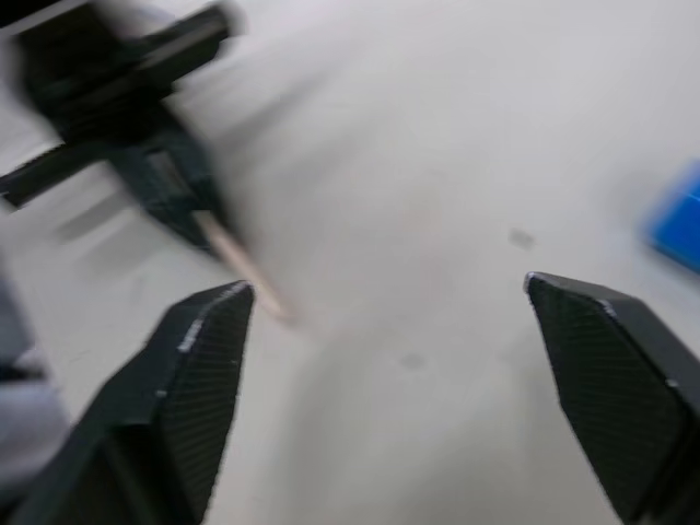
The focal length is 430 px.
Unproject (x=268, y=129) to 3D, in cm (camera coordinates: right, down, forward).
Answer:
(-4.2, -6.7, 22.1)

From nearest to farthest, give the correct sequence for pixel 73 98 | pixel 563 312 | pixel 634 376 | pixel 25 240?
pixel 634 376, pixel 563 312, pixel 73 98, pixel 25 240

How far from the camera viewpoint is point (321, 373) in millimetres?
139

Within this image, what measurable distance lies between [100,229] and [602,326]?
0.681 feet

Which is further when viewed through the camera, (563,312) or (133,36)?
(133,36)

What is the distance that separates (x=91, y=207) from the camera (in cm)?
21.1

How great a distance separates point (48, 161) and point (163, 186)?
0.057 m

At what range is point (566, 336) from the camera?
8.5 cm

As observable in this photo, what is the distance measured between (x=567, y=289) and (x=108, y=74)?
0.173 meters

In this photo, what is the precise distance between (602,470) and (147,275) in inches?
6.67

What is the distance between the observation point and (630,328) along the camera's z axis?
6.7 cm

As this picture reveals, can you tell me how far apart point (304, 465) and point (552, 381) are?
0.226 feet

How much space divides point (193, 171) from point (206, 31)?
66 mm

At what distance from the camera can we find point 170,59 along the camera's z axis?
171 mm

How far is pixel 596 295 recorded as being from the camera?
77mm

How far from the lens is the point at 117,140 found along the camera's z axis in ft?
0.569

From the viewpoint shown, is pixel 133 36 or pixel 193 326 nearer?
pixel 193 326

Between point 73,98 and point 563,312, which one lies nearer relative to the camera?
point 563,312

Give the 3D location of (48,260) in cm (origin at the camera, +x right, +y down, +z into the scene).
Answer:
(-14.0, 0.1, 19.7)

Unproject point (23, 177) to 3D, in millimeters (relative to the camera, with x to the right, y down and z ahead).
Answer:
(-131, -33, 171)

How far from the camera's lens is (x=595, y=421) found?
75 mm

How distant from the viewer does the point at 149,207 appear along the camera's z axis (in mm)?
162

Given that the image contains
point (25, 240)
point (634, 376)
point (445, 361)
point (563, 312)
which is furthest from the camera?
point (25, 240)
